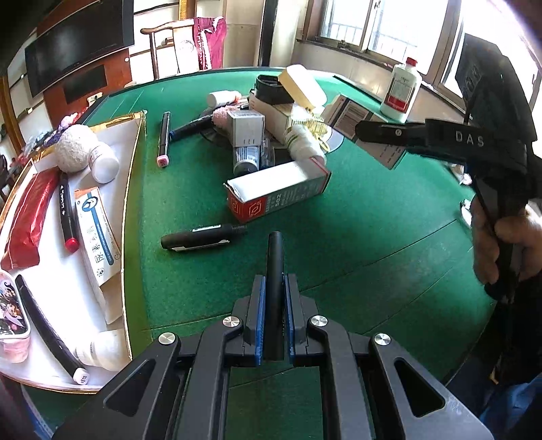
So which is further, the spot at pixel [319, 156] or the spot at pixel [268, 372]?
spot at pixel [319, 156]
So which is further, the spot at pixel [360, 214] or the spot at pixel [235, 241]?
spot at pixel [360, 214]
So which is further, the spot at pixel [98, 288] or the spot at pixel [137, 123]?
spot at pixel [137, 123]
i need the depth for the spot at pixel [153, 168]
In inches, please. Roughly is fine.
8
